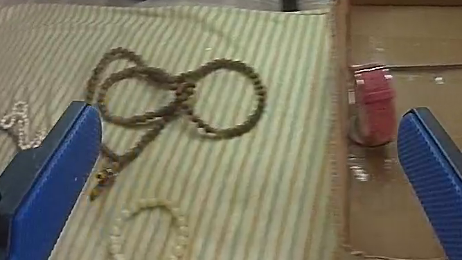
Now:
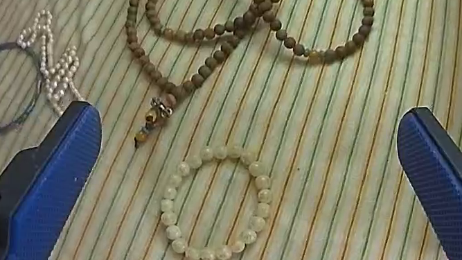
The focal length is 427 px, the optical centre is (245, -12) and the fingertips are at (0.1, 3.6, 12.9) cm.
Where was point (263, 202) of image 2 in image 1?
[182, 235]
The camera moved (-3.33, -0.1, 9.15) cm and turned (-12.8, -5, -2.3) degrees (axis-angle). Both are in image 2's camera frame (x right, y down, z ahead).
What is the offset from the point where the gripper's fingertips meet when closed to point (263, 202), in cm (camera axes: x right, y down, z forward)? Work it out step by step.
Match in image 1: (182, 235)
Lens distortion: too large to triangulate
Estimated depth ≈ 19.2 cm
Right of the camera ≈ 0.9 cm
Down from the camera ≈ 10.5 cm
From the fingertips = (right, down, depth) - fingertips = (0.9, 10.5, 19.2) - (0.1, 3.6, 12.9) = (0.8, 6.9, 6.3) cm
Between the fingers? no
